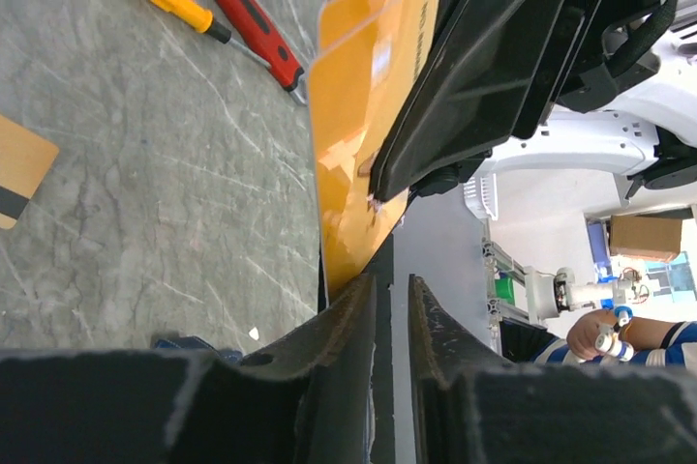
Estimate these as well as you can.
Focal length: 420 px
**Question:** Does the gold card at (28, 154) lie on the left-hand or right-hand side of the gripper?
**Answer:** left

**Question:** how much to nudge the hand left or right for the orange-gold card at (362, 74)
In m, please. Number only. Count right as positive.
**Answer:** -0.003

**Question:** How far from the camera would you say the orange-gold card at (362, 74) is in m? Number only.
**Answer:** 0.085

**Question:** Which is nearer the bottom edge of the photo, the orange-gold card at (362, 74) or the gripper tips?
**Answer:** the gripper tips

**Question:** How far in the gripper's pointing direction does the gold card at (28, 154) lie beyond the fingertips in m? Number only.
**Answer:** 0.077

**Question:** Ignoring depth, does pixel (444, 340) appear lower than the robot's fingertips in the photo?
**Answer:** yes

